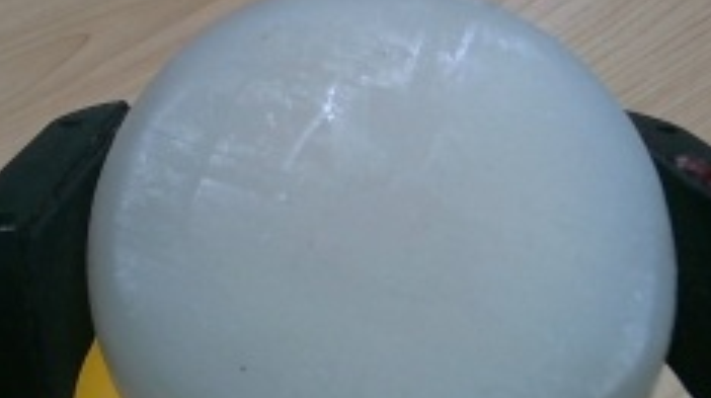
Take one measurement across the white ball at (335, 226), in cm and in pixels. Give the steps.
True span ≈ 6.4 cm
Endpoints: (92, 226), (666, 226)
Span in pixels = 666 − 92 = 574 px
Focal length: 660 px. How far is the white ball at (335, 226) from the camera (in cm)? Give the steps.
Depth = focal length × true span ÷ span in pixels = 660 × 6.4 ÷ 574 = 7.4 cm
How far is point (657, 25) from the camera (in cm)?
24.3
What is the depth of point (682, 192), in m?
0.076
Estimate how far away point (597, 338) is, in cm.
6.6
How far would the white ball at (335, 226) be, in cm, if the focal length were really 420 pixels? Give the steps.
Depth = focal length × true span ÷ span in pixels = 420 × 6.4 ÷ 574 = 4.7 cm
